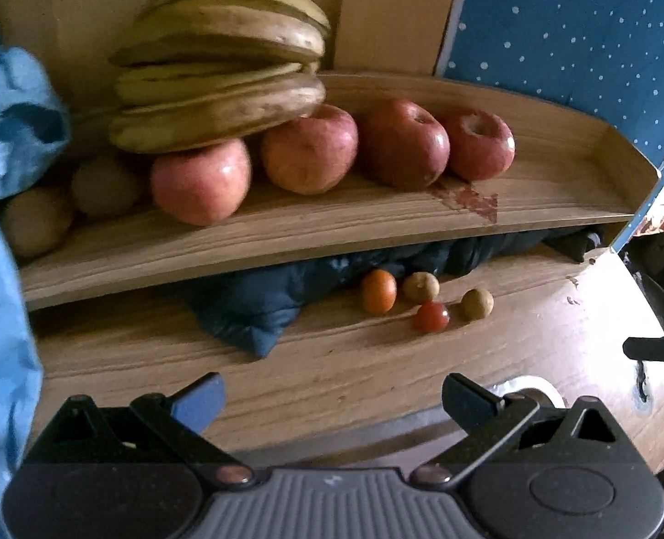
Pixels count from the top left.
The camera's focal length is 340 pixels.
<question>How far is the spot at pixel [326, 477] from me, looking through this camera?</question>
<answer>~5.6 cm.</answer>
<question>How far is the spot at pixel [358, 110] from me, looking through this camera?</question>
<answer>~24.7 cm.</answer>
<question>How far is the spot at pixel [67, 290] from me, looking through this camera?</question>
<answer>~17.2 cm.</answer>
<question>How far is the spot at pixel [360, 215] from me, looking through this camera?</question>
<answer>~23.1 cm.</answer>
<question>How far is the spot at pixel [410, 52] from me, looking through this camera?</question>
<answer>~23.0 cm.</answer>
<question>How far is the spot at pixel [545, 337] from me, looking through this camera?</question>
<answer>~26.2 cm.</answer>
